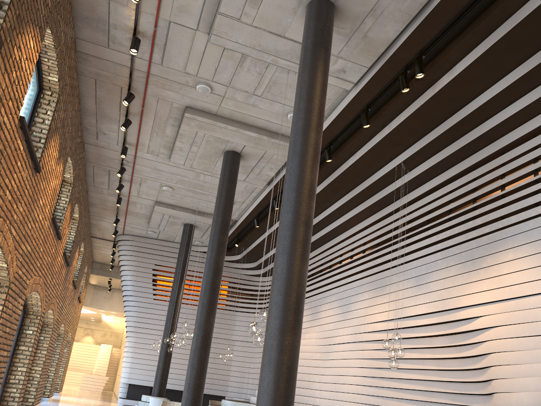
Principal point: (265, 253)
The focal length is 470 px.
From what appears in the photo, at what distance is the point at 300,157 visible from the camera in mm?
5196

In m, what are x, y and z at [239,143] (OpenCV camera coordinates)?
(-0.52, -2.25, 9.54)

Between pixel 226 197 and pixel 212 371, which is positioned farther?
pixel 212 371

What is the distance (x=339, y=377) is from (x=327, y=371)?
2.14 ft

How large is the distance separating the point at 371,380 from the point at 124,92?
7.37 metres

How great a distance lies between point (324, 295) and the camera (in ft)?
40.0

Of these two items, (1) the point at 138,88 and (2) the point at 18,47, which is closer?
(2) the point at 18,47

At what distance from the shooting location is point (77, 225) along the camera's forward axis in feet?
43.3

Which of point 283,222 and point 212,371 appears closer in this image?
point 283,222

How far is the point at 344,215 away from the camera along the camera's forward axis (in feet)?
37.4

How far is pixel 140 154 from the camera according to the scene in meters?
10.9

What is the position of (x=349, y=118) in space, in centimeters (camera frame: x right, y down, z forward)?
(147, -235, 812)

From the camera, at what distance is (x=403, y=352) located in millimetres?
7808

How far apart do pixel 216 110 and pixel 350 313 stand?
17.4 ft

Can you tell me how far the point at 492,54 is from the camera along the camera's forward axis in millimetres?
6038

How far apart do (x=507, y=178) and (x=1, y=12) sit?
671cm

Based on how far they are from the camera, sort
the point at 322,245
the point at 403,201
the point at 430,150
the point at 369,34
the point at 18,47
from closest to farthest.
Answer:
1. the point at 18,47
2. the point at 369,34
3. the point at 430,150
4. the point at 403,201
5. the point at 322,245

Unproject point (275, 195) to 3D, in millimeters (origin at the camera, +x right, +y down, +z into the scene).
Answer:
(261, -1455, 11673)

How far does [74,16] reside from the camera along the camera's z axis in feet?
22.5

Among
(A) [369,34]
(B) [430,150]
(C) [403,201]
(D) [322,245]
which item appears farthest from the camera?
(D) [322,245]

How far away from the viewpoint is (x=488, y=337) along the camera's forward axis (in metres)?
6.69

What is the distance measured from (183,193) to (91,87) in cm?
462

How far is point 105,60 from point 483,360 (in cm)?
763
